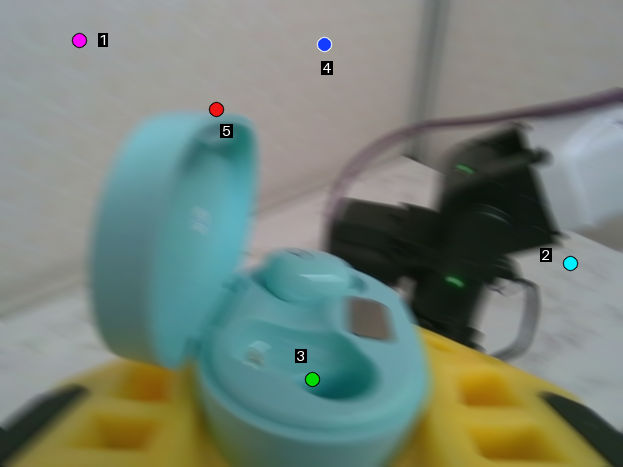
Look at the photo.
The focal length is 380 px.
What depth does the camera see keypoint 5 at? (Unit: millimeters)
That's 596 millimetres.

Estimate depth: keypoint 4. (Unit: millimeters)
The camera is 660 millimetres from keypoint 4.

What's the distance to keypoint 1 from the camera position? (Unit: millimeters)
Approximately 449 millimetres.

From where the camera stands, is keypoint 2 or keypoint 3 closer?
Going with keypoint 3.

